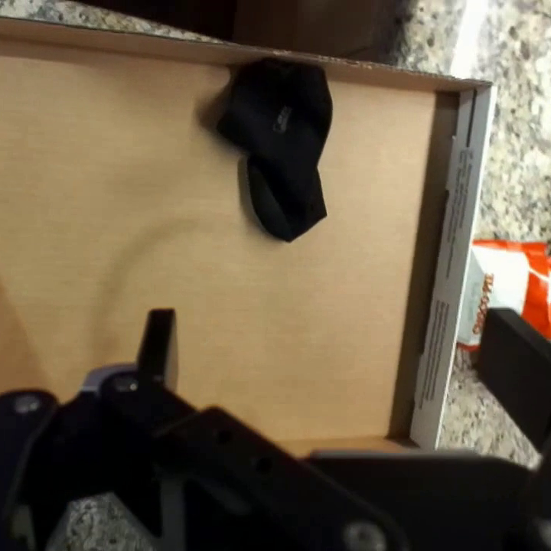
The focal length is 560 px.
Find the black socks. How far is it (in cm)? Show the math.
Pixel: (282, 145)
Edges: (267, 233), (278, 59)
Apparent span = sqrt((278 - 267)**2 + (233 - 59)**2) = 174 px
True span ~ 13.0 cm
Depth = focal length * true span / apparent span = 560 * 13.0 / 174 = 41.8 cm
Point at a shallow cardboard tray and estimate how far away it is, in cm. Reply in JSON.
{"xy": [79, 190], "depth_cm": 41.4}
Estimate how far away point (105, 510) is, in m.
0.48
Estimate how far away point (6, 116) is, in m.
0.39
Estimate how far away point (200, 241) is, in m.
0.44
